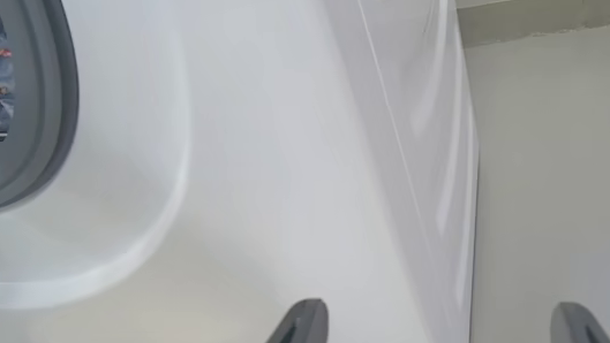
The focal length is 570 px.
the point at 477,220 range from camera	0.648 m
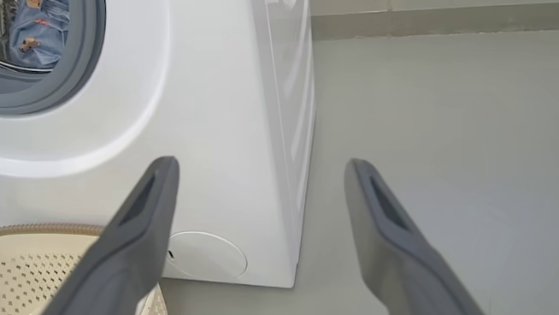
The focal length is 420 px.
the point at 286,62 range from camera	0.443 m
